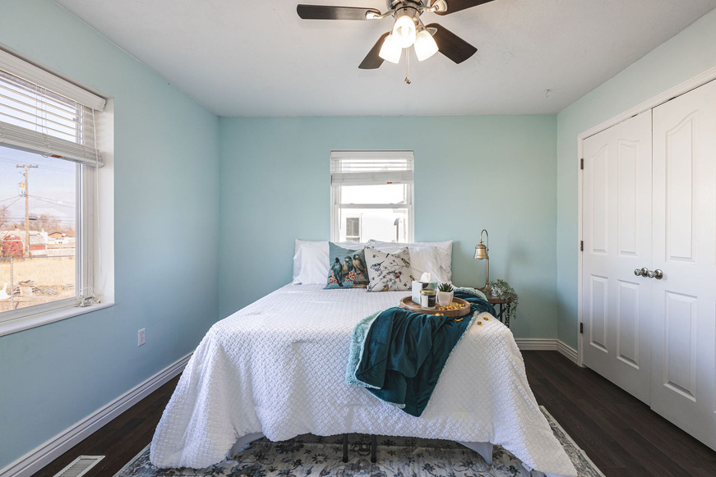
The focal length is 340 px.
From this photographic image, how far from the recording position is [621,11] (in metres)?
1.82

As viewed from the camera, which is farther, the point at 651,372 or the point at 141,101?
the point at 141,101

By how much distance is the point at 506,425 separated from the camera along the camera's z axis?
1592mm

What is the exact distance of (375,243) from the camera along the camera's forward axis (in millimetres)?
3444

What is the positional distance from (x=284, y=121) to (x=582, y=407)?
3676 mm

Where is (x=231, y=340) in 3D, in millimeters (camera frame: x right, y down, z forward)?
(-641, 524, 1788)

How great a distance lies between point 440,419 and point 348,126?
9.60 ft

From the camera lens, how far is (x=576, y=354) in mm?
3027

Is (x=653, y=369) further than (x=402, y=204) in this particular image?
No

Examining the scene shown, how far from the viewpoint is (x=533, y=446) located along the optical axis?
5.06 feet

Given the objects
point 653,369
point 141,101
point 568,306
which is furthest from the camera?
point 568,306

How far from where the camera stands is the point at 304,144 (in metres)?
3.67

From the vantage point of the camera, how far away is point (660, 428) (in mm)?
1979

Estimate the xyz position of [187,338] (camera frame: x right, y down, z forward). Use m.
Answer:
(-1.53, 0.91, 3.18)

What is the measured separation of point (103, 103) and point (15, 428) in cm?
191

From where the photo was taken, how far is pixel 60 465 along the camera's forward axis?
1.87 meters

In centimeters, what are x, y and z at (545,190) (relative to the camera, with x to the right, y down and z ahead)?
(199, -50, 343)

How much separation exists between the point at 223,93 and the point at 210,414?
2623 mm

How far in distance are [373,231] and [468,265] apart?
1.08 meters

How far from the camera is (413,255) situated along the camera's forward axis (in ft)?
10.7

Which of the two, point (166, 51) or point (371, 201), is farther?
point (371, 201)

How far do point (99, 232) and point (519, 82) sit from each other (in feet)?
10.9

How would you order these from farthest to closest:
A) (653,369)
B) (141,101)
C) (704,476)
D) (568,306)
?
(568,306)
(141,101)
(653,369)
(704,476)
